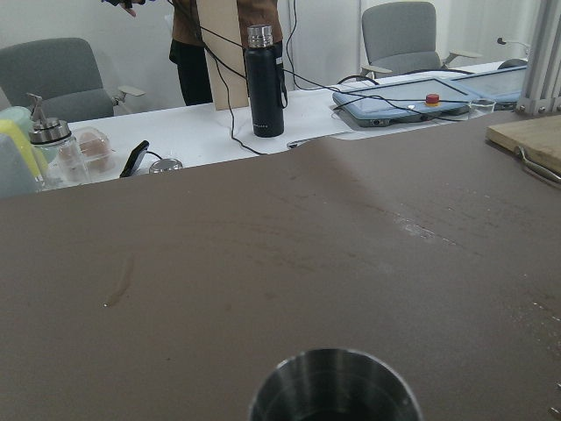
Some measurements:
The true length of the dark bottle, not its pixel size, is 23cm.
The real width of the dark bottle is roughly 7cm.
